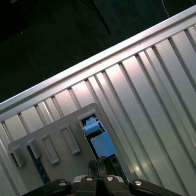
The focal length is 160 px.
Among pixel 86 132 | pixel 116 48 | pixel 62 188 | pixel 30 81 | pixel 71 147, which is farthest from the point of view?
pixel 30 81

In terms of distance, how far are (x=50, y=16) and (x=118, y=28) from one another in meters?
0.51

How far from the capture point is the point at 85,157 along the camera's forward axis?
323 mm

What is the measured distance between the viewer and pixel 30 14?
115.2cm

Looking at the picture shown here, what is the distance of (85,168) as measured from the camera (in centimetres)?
32.3

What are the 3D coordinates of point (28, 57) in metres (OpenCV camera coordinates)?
(-0.509, -0.295, 1.139)

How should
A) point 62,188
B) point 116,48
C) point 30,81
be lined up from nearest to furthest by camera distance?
point 62,188, point 116,48, point 30,81

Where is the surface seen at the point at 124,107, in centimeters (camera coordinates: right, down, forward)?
(5.5, 2.0, 34.4)

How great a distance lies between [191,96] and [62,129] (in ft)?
0.91

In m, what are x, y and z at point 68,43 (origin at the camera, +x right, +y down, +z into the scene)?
(-0.216, -0.398, 1.162)

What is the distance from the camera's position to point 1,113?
33.0 centimetres

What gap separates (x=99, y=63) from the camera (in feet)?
1.14

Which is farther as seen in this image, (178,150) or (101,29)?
(101,29)

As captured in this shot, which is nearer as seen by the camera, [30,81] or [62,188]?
[62,188]

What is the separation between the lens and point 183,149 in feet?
1.14

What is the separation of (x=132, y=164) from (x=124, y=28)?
3.556 feet

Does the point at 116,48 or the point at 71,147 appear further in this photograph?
the point at 116,48

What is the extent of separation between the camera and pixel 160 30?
35.5 cm

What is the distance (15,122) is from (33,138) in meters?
0.05

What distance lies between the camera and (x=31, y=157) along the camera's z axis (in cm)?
29.2

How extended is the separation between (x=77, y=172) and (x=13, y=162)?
0.411 ft

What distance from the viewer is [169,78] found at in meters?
0.35

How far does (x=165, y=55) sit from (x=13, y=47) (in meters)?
1.12
